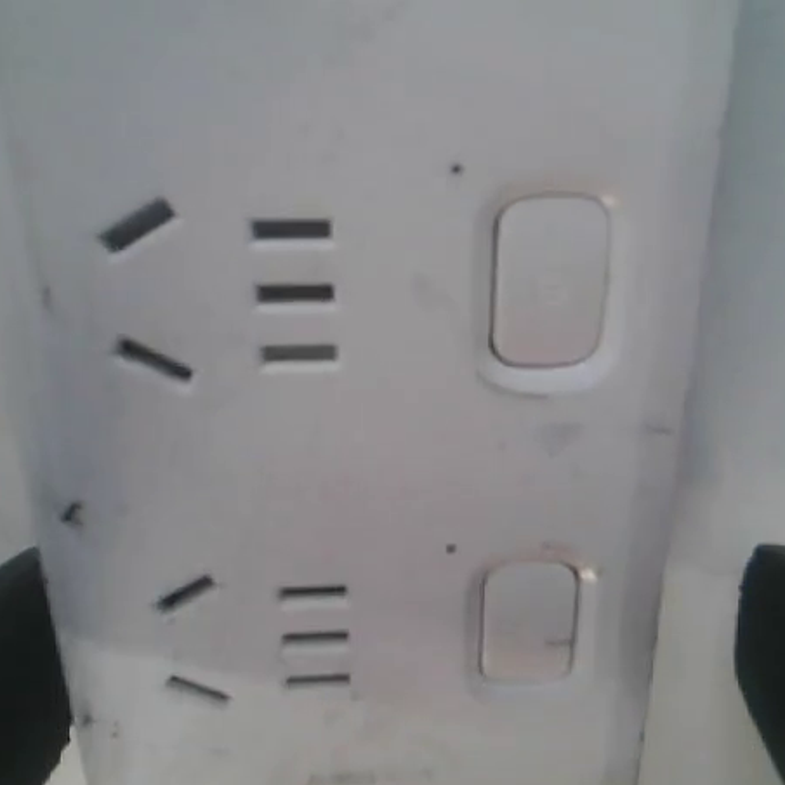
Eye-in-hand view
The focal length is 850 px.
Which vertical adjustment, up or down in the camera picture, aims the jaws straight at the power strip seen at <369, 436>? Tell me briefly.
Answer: Up from the camera's view.
